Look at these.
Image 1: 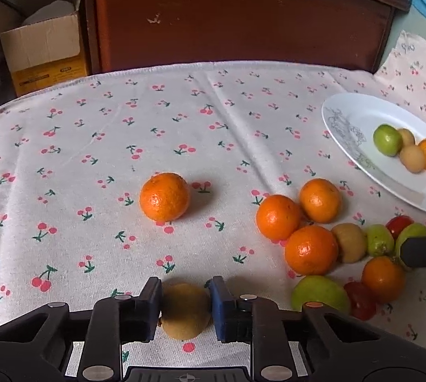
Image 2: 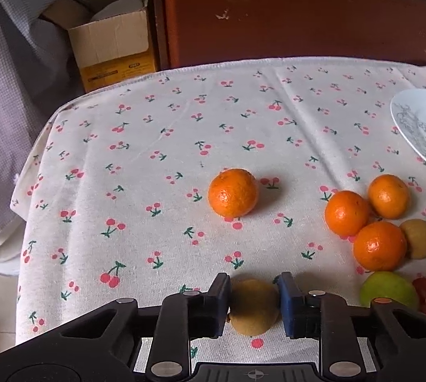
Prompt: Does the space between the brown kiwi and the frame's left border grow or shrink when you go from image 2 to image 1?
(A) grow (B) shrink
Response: (B) shrink

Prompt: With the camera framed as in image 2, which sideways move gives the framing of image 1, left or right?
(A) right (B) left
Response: (A) right

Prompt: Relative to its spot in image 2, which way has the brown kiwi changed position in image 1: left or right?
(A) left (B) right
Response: (A) left

